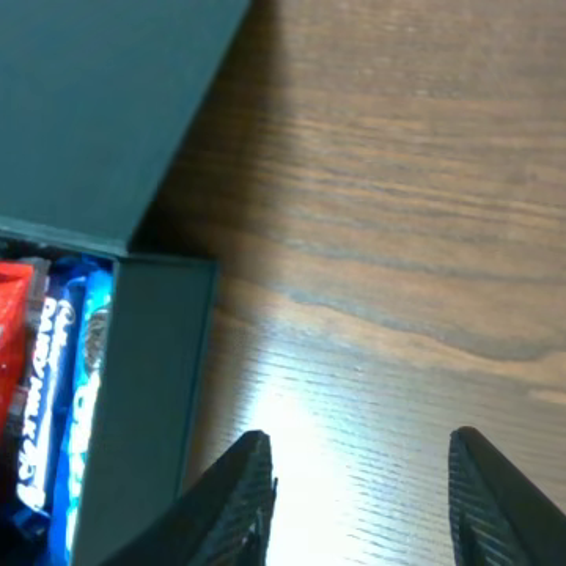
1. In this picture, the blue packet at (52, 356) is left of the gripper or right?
left
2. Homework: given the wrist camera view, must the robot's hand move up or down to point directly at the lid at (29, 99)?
up
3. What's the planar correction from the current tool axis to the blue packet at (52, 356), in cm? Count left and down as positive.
(15, 7)
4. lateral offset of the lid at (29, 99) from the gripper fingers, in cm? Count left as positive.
15
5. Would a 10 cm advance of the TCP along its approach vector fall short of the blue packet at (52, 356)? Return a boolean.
true
